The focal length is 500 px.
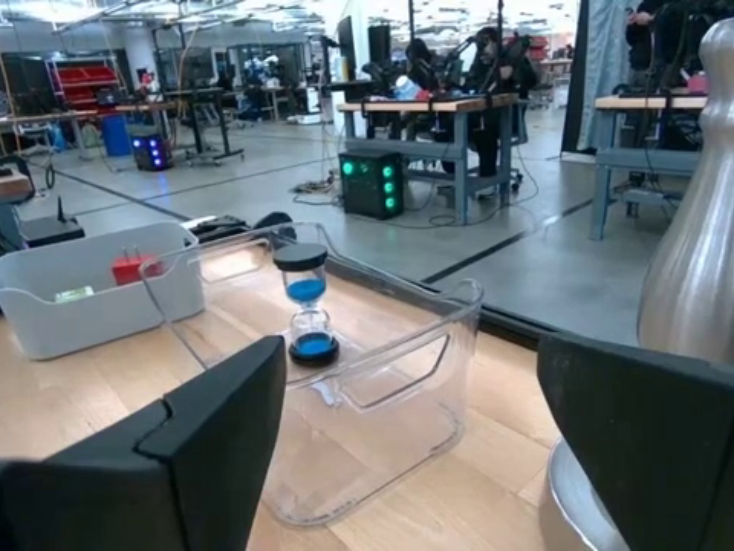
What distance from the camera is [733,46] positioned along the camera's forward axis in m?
0.16

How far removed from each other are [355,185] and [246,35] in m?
2.23

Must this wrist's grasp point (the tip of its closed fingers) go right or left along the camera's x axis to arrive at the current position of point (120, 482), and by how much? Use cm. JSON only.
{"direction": "left", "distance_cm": 3.6}

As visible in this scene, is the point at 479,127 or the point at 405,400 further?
the point at 479,127

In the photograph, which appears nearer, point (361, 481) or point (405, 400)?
point (361, 481)

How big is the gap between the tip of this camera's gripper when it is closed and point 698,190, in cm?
15.0

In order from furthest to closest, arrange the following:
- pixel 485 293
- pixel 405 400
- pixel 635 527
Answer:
pixel 485 293 > pixel 405 400 > pixel 635 527

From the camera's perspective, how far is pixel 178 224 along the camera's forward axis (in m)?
0.63

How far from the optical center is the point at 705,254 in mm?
186

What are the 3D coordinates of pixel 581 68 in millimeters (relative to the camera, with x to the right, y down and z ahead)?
(2133, -2057, 4868)

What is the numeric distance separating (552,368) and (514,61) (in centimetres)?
381.7

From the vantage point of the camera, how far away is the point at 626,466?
0.08 metres

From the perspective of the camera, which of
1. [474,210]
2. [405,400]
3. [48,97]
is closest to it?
[405,400]

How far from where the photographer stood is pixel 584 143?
5033 millimetres

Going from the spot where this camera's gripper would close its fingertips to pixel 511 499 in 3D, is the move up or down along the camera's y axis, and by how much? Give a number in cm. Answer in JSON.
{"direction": "down", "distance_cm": 11.5}

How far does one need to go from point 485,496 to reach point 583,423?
9.28 inches

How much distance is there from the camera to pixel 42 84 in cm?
410.6

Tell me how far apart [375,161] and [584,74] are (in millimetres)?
2782

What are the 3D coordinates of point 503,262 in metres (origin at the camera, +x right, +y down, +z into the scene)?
(0.773, -0.074, 2.796)

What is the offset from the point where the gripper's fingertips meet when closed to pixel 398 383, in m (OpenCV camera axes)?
(0.014, 0.071, 0.303)

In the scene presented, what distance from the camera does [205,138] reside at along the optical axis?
16.746 ft

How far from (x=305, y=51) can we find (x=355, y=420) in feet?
16.52

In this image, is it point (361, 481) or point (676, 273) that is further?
point (361, 481)

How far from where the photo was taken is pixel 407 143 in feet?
11.35

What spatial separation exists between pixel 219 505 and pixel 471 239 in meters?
3.18

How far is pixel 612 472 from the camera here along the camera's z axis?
8.1 centimetres

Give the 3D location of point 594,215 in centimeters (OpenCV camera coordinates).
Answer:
(139.3, -37.1, 301.8)
